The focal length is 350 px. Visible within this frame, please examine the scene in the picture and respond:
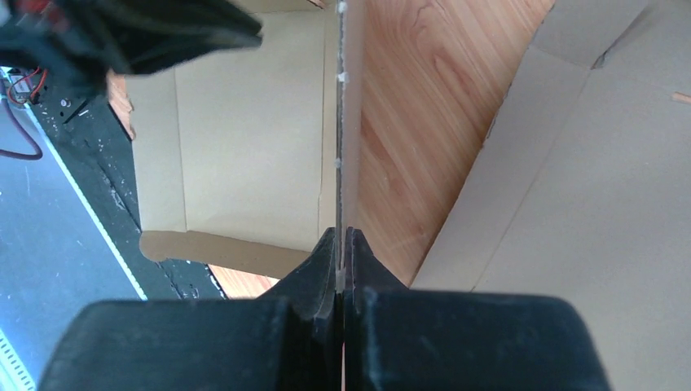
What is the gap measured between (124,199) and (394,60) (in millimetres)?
389

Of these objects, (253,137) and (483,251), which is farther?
(253,137)

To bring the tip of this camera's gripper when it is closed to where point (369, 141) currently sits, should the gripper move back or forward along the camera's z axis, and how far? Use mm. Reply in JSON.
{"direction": "forward", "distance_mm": 204}

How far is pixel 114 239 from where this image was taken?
1.575ft

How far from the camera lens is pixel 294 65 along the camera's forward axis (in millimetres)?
342

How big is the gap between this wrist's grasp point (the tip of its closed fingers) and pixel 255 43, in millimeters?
140

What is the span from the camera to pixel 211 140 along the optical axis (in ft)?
1.256

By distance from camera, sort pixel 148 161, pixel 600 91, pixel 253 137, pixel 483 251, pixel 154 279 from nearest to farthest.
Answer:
pixel 600 91
pixel 483 251
pixel 253 137
pixel 148 161
pixel 154 279

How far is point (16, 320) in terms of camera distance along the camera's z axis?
1.911 feet

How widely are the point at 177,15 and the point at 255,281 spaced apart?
32.7 centimetres

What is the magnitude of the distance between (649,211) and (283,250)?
1.128 ft

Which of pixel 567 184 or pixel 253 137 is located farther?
pixel 253 137

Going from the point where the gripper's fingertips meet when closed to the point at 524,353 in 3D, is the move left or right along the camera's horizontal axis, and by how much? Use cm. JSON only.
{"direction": "right", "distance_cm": 2.2}

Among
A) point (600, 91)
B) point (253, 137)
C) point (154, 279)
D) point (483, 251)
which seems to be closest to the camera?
point (600, 91)

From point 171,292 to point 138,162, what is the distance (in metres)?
0.180

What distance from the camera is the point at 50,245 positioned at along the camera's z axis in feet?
1.717

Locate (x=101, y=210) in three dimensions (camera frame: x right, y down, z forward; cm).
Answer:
(-33.1, 2.4, 47.7)

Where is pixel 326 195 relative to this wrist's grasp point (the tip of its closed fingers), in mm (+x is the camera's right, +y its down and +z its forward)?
(-10, -15, 216)

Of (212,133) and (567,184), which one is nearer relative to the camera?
(567,184)

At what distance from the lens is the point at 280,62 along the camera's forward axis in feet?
1.132

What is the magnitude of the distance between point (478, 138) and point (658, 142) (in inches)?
5.43

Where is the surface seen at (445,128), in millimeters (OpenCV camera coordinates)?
(98, -62, 329)

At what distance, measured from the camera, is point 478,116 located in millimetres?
319

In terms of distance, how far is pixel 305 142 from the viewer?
0.357 m

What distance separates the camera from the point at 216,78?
1.201ft

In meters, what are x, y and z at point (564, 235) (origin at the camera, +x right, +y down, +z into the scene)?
(0.203, 0.039, 0.316)

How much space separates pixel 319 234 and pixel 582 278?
0.833ft
